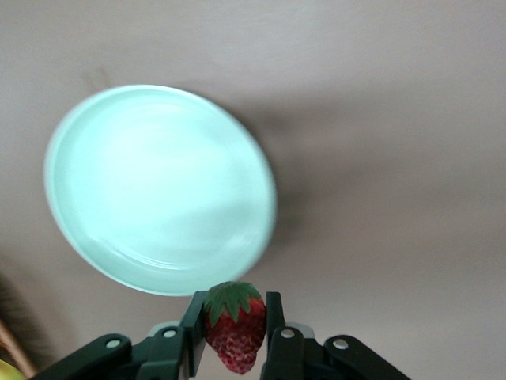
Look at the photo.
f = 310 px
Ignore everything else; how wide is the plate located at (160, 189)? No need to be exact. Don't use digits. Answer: twenty centimetres
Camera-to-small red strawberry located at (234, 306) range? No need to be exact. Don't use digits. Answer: thirteen centimetres
